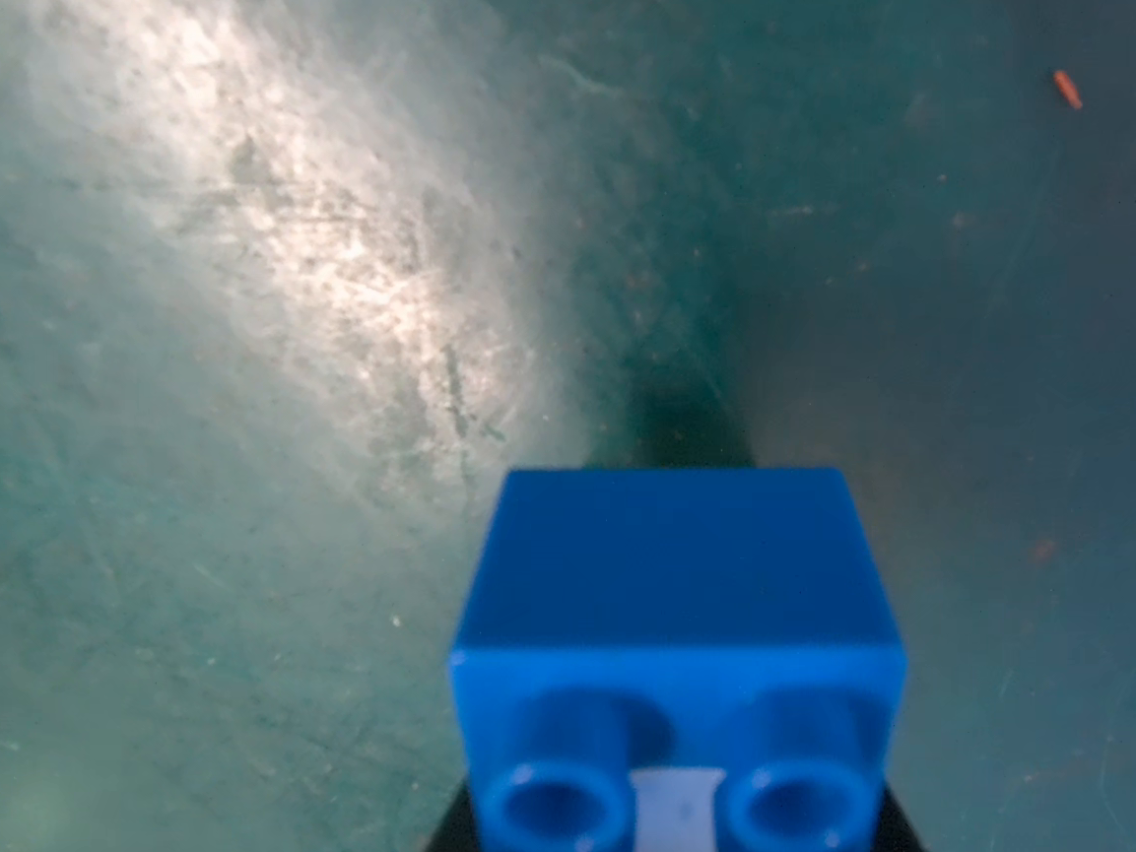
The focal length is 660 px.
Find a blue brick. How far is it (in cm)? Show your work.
Position in the image: (680, 630)
Endpoints: (459, 717), (893, 717)
Span in pixels = 893 - 459 = 434 px
Physical span ≈ 4.1 cm
Depth = focal length * physical span / span in pixels = 660 * 4.1 / 434 = 6.2 cm
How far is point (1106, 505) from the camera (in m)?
0.118
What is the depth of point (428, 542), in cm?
11.2
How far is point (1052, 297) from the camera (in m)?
0.100
